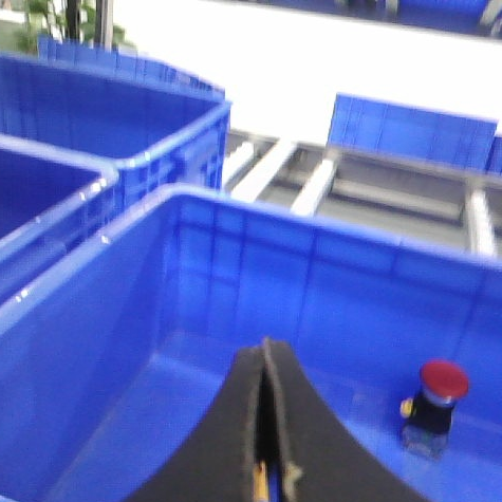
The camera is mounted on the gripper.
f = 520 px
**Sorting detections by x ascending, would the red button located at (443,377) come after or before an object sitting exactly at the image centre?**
after

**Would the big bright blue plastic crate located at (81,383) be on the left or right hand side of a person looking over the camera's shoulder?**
left

